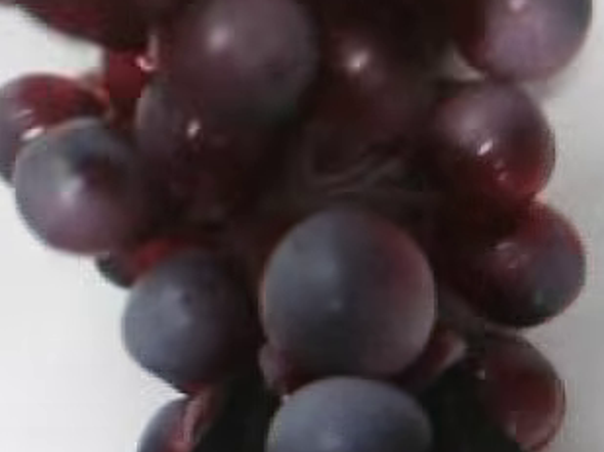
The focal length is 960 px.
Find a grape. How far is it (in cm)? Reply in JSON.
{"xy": [348, 304], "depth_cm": 10.3}
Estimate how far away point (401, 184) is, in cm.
12.9
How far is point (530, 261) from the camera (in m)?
0.128
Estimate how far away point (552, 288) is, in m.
0.129
